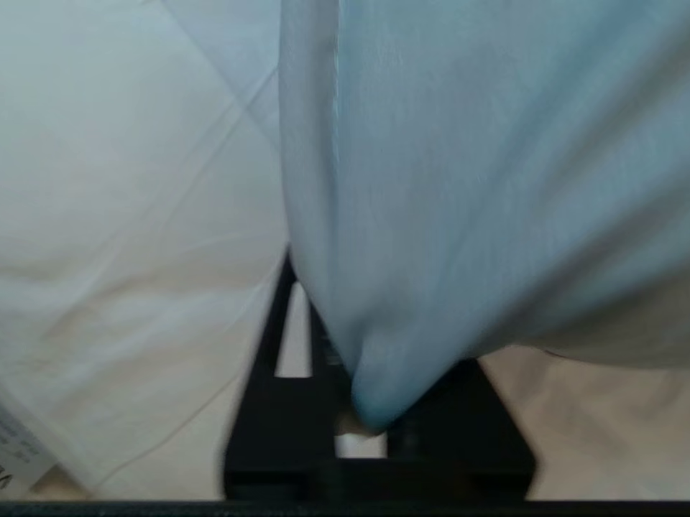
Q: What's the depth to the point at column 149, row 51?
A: 0.181 m
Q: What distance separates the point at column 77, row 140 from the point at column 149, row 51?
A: 0.046 m
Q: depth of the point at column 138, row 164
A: 0.179 m
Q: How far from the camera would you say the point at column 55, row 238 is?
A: 0.173 m
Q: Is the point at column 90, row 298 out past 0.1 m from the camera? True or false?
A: True
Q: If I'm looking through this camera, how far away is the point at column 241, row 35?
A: 0.194 m
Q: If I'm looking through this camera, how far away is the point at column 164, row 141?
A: 0.182 m
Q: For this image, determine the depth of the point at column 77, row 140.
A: 0.174 m
